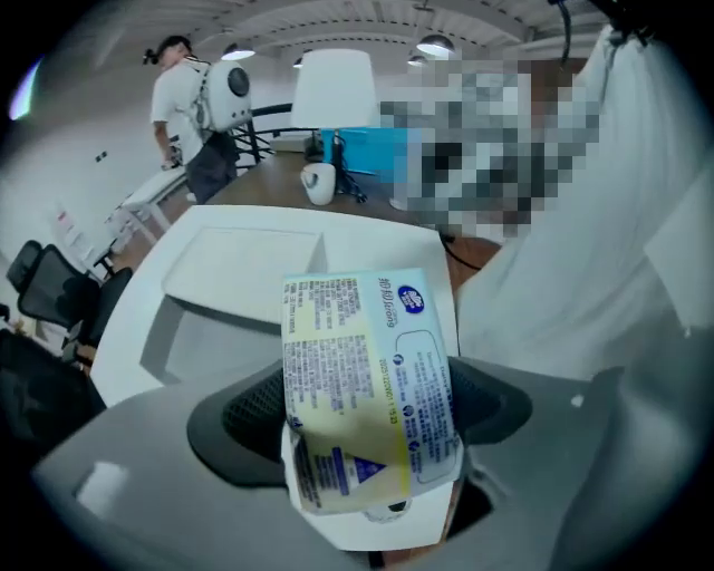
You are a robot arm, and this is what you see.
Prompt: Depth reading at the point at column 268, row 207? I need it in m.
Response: about 0.401 m

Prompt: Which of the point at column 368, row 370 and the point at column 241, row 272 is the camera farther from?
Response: the point at column 241, row 272

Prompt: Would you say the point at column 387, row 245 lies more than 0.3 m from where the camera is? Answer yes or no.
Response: yes

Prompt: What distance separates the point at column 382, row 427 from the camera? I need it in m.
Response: about 0.063 m

